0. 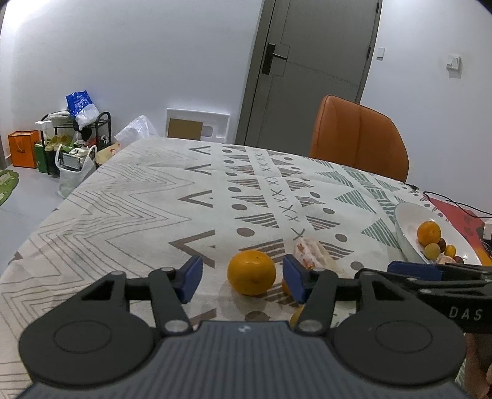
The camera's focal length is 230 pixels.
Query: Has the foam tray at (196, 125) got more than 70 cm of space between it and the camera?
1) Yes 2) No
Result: 1) Yes
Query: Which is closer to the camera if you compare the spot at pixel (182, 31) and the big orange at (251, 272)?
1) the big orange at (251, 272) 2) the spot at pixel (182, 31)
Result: 1) the big orange at (251, 272)
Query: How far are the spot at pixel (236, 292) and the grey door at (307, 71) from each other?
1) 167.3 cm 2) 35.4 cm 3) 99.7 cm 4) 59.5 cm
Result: 1) 167.3 cm
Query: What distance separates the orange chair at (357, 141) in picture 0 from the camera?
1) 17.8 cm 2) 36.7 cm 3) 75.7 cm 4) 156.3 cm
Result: 3) 75.7 cm
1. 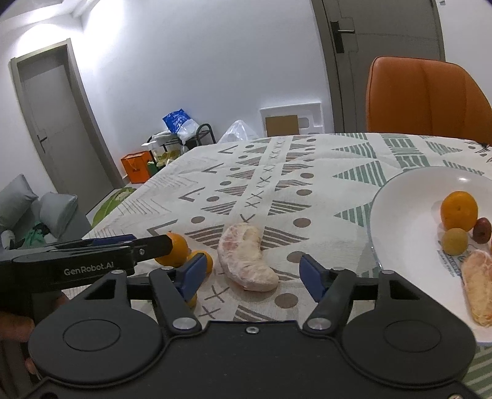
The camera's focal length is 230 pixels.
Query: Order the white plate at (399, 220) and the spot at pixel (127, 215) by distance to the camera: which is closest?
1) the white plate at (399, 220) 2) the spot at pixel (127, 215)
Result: 1) the white plate at (399, 220)
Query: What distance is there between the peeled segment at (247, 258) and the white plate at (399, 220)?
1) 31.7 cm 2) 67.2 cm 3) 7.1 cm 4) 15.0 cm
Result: 4) 15.0 cm
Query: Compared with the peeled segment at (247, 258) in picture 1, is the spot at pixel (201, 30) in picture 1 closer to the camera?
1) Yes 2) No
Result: 2) No
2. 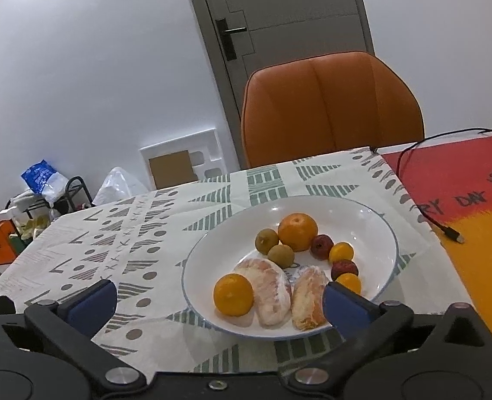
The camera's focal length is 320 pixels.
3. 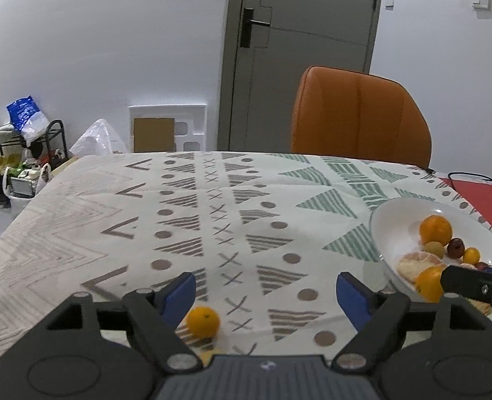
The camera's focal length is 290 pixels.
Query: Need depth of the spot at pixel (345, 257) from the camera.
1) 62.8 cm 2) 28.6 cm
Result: 2) 28.6 cm
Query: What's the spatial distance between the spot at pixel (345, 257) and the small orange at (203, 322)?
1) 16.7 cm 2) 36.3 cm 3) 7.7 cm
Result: 1) 16.7 cm
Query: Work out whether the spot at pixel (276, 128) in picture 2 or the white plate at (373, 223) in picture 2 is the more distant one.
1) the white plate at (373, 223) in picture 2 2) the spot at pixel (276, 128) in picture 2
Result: 2) the spot at pixel (276, 128) in picture 2
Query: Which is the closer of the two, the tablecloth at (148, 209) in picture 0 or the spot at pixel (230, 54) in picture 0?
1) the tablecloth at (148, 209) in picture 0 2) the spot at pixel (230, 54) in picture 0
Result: 1) the tablecloth at (148, 209) in picture 0
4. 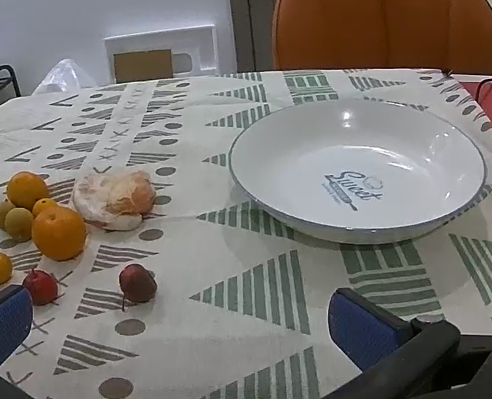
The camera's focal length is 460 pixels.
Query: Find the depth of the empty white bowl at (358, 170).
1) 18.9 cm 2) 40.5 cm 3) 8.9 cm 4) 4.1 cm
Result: 2) 40.5 cm
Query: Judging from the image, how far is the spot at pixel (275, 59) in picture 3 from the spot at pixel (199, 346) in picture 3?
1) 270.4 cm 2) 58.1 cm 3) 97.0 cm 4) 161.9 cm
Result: 4) 161.9 cm
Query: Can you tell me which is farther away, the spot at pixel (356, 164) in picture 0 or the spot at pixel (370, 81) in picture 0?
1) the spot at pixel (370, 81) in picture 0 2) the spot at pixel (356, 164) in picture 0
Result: 1) the spot at pixel (370, 81) in picture 0
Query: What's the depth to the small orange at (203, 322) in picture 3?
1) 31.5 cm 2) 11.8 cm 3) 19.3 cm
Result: 3) 19.3 cm
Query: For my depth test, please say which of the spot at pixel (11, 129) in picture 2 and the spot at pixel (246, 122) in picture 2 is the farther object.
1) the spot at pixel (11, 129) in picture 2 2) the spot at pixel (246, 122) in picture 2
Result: 1) the spot at pixel (11, 129) in picture 2
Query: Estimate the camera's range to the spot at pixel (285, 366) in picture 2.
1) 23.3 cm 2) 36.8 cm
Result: 1) 23.3 cm
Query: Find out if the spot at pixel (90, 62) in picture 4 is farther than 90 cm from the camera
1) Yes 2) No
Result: 1) Yes
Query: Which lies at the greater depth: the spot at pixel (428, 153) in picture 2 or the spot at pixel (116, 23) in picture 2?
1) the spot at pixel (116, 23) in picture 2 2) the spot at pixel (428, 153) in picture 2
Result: 1) the spot at pixel (116, 23) in picture 2
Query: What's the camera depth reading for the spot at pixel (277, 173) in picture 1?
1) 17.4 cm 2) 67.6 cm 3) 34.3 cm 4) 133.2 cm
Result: 3) 34.3 cm
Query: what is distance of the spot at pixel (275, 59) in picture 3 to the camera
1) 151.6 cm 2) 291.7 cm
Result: 1) 151.6 cm
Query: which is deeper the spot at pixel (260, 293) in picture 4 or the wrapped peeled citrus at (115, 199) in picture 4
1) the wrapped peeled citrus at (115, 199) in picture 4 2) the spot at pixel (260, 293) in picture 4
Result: 1) the wrapped peeled citrus at (115, 199) in picture 4
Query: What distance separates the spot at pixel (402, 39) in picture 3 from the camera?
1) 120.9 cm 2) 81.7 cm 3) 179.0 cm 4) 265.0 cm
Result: 1) 120.9 cm
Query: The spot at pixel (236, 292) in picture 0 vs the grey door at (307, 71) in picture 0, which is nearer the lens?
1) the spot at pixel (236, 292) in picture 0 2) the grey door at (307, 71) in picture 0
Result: 1) the spot at pixel (236, 292) in picture 0
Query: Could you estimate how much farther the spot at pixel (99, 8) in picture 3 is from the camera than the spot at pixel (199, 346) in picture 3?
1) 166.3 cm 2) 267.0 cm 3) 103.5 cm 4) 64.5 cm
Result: 3) 103.5 cm
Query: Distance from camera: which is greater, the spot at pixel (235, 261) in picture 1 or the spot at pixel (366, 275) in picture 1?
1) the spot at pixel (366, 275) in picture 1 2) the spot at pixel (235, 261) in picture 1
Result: 2) the spot at pixel (235, 261) in picture 1
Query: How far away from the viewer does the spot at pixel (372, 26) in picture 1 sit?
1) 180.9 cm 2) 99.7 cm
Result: 2) 99.7 cm
